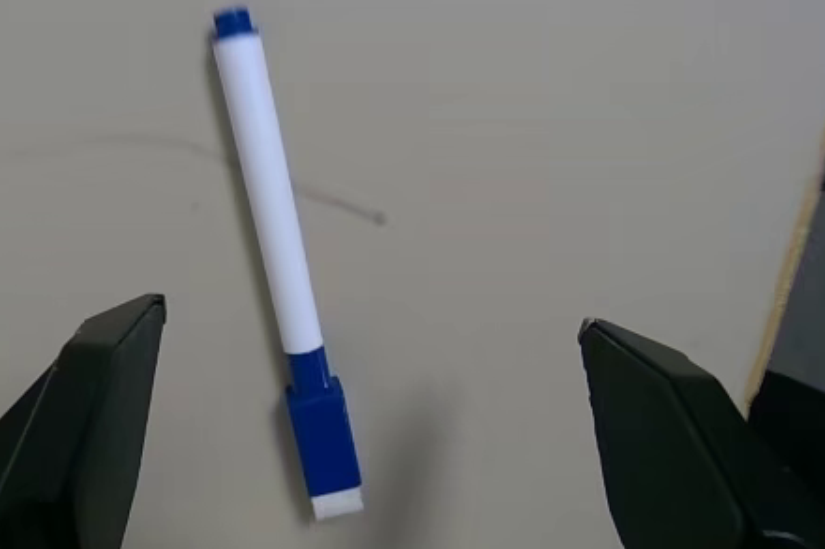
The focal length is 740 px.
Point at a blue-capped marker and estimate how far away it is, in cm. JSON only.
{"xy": [278, 253], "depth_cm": 17.2}
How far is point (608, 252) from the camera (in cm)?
18.7
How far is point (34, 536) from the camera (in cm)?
8.1
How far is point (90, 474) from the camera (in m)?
0.089
